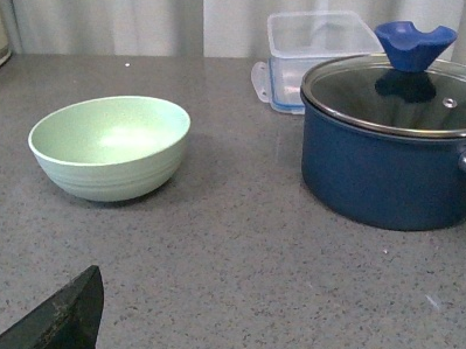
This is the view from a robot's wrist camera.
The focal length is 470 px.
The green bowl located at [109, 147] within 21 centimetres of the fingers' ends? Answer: No.
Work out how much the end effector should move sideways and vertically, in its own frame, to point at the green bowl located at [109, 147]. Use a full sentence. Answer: To line the gripper up with the green bowl located at [109, 147] in its own frame, it should move 141 millimetres left and 131 millimetres down.
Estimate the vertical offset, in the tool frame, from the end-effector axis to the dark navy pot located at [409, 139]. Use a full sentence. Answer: The TCP, moving up or down in the gripper's frame to center on the dark navy pot located at [409, 139], needs to go 62 millimetres down.
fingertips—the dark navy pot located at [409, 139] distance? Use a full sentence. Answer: The dark navy pot located at [409, 139] lies roughly 230 millimetres from the fingertips.
